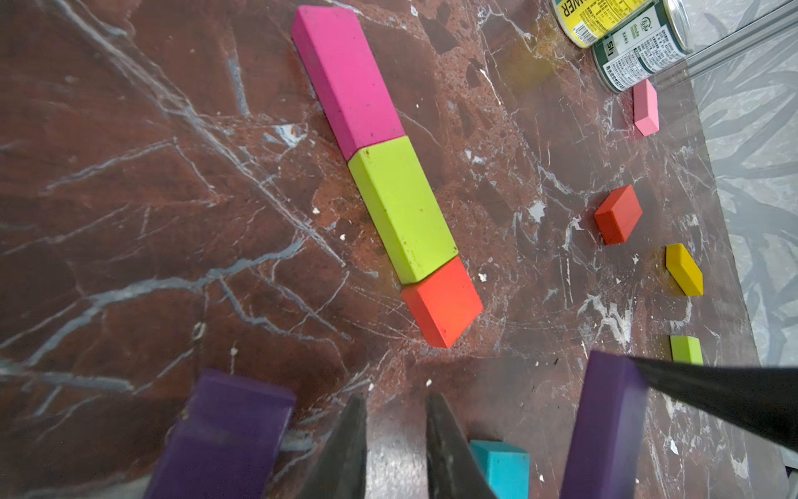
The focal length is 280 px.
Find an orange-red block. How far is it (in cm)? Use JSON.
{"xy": [442, 303], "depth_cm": 12.8}
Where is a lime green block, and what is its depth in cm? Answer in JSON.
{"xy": [401, 211], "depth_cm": 12.5}
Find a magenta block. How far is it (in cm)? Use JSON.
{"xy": [346, 77], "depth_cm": 12.2}
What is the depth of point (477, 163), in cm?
18.0
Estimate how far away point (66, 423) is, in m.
0.07
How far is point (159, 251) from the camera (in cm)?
9.2
